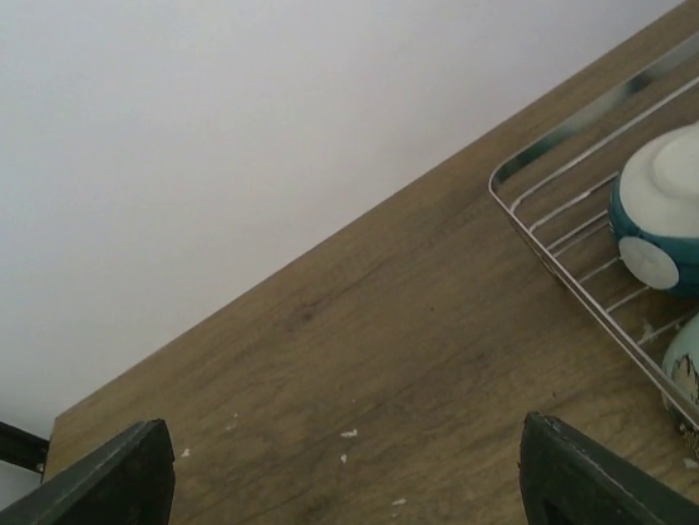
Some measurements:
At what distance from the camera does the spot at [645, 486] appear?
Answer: Its depth is about 6.4cm.
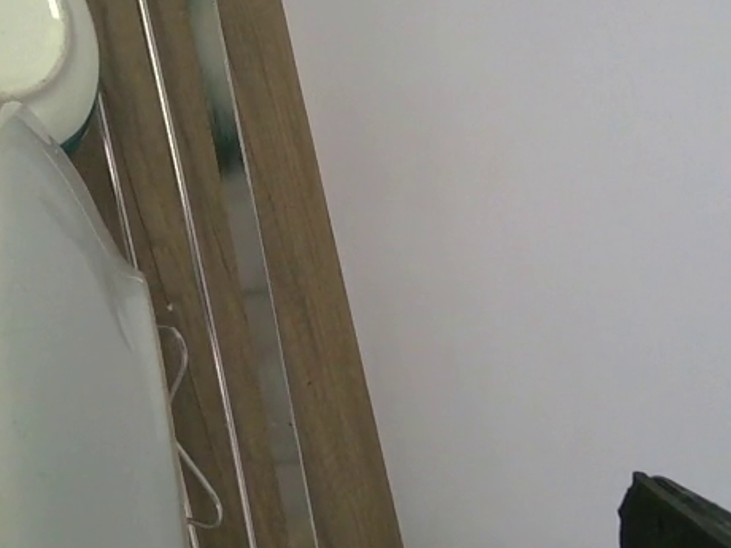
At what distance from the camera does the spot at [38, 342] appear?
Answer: Its depth is about 8.8cm.
